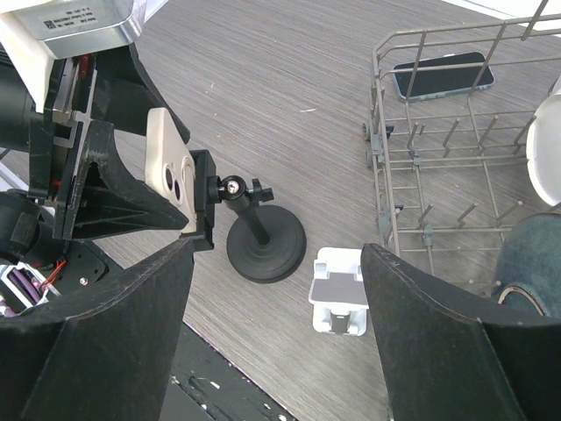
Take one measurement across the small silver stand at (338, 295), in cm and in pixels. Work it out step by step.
Actual size: about 11.1 cm
Endpoints: (338, 248), (338, 333)
Size in pixels = 333 - 248 = 85 px
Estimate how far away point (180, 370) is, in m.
0.44
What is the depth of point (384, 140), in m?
0.34
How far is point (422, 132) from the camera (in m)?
0.51
